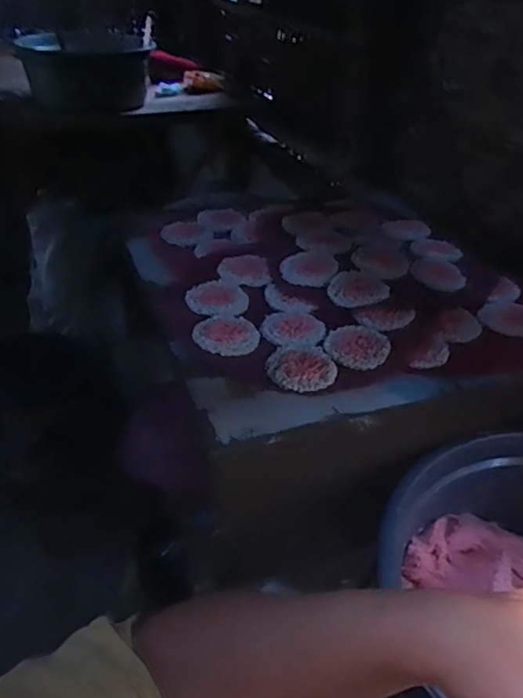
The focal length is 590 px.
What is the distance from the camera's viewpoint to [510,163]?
1.09 metres

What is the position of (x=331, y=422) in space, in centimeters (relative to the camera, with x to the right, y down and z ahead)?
(7.4, 7.7, 61.5)

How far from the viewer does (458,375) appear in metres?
0.68

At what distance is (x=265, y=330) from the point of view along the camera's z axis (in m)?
0.74

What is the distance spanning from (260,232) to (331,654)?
2.499 feet

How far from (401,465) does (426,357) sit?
136mm

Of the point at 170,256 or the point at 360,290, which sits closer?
the point at 360,290

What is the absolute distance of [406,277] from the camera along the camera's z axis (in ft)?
2.75

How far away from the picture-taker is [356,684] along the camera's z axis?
0.26 metres

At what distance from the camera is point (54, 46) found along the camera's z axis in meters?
1.68

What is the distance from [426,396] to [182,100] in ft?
5.53

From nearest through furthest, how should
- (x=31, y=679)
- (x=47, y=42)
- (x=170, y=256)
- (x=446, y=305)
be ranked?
1. (x=31, y=679)
2. (x=446, y=305)
3. (x=170, y=256)
4. (x=47, y=42)

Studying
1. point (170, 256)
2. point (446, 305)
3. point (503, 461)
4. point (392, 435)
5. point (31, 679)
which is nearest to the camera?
point (31, 679)

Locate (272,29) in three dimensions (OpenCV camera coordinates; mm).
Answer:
(36, -1038, 1983)

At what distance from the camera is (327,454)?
630 millimetres

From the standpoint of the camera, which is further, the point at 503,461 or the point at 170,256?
the point at 170,256

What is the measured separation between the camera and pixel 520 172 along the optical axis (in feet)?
3.52

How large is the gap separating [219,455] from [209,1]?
6.800 feet

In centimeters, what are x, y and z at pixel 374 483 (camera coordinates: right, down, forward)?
(12.5, 14.8, 64.4)

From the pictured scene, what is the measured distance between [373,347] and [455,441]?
145mm

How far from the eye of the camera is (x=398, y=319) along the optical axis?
76.1 centimetres

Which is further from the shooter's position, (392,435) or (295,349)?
(295,349)

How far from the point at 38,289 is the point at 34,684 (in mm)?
1766
